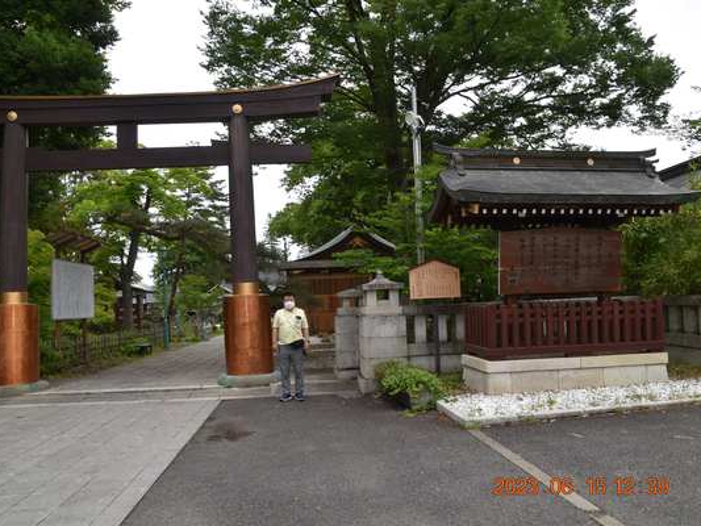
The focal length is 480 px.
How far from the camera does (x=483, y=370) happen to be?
8.06m

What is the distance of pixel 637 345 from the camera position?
27.8 feet

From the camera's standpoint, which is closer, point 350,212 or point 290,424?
point 290,424

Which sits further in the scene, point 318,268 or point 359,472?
point 318,268

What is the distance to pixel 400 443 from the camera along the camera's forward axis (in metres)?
6.04

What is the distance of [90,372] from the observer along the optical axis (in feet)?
43.7

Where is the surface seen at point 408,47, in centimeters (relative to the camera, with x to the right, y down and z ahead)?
(171, -636, 1426)

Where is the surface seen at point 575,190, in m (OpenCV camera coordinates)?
(4.04, -1.31, 8.67)

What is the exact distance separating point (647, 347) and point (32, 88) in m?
14.7

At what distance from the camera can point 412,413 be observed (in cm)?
755

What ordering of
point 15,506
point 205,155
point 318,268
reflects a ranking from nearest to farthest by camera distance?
point 15,506, point 205,155, point 318,268

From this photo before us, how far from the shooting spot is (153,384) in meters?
11.0

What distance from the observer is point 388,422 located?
713 cm

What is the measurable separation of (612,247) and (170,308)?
2217cm

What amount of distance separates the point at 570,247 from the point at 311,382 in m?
5.97

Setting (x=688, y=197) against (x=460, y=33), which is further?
(x=460, y=33)

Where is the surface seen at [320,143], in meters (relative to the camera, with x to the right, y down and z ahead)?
(-1.08, -4.24, 17.15)

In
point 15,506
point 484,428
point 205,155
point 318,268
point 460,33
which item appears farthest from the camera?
point 318,268

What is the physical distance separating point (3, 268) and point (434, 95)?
44.0 ft

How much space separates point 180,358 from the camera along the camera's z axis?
1754cm

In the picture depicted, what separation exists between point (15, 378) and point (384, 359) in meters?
7.75

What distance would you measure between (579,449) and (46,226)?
17127mm

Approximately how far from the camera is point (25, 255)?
10.6 metres
